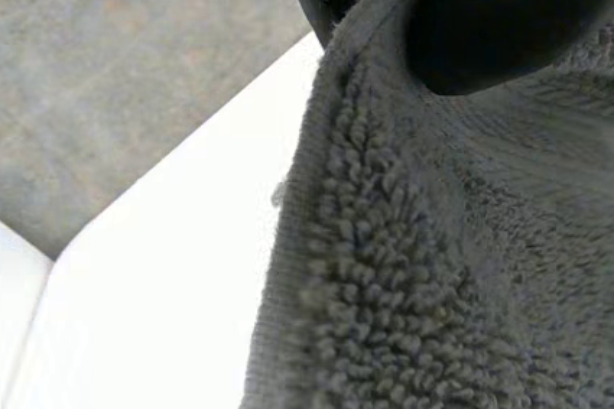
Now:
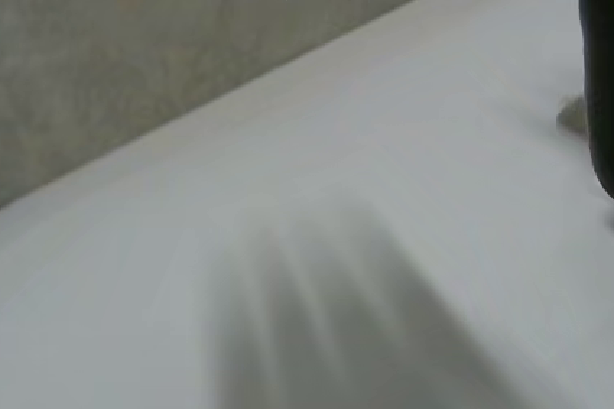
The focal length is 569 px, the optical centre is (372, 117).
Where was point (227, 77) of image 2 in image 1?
[245, 69]
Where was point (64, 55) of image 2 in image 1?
[92, 85]
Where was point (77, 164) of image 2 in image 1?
[129, 181]
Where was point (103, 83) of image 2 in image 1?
[133, 102]
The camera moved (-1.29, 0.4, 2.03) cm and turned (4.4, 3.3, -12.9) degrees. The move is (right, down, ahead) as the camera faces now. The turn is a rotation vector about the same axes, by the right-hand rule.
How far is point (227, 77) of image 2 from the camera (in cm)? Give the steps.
Match in image 1: (245, 69)
Lens distortion: small
Without the rotation = (245, 69) rotated by (-4.4, -3.3, 12.9) degrees = (220, 81)
Parallax in x = 220 − 227 = -7 px, too small to triangulate
Estimated depth ≈ 66.6 cm
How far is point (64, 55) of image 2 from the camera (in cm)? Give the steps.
Match in image 1: (92, 85)
Lens distortion: small
Without the rotation = (92, 85) rotated by (-4.4, -3.3, 12.9) degrees = (62, 61)
Parallax in y = 61 − 55 = 6 px, too small to triangulate
Estimated depth ≈ 60.2 cm
